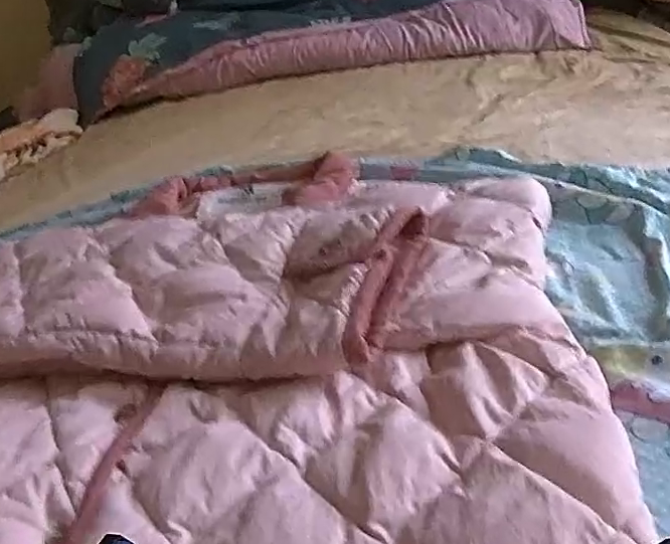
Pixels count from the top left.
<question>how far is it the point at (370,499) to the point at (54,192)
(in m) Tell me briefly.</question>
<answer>approx 0.90 meters</answer>
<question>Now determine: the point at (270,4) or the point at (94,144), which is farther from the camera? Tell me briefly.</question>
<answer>The point at (270,4) is the farther one.</answer>
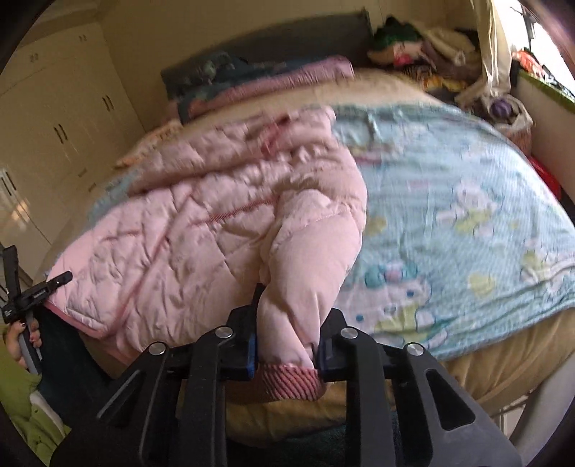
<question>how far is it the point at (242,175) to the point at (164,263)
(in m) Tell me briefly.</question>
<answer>approx 0.18 meters</answer>
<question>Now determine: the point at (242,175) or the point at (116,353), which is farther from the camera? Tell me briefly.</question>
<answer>The point at (242,175) is the farther one.</answer>
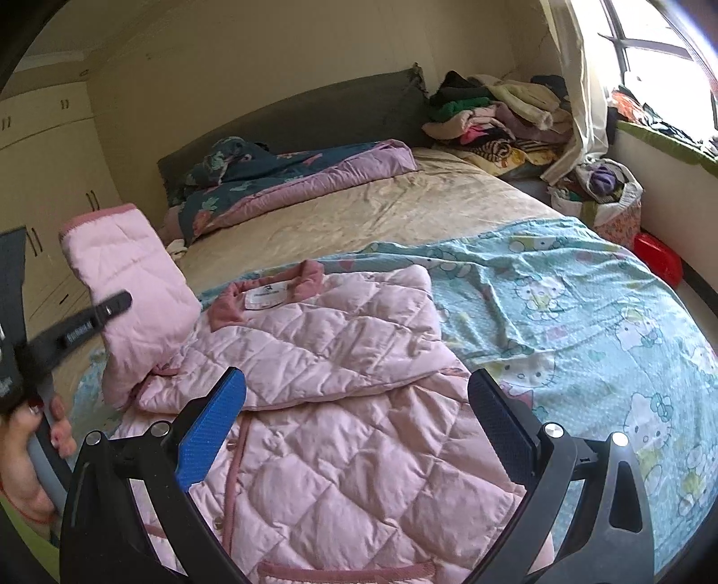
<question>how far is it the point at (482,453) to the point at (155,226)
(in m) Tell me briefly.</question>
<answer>approx 2.90 meters</answer>
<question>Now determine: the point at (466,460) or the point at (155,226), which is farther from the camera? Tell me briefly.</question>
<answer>The point at (155,226) is the farther one.</answer>
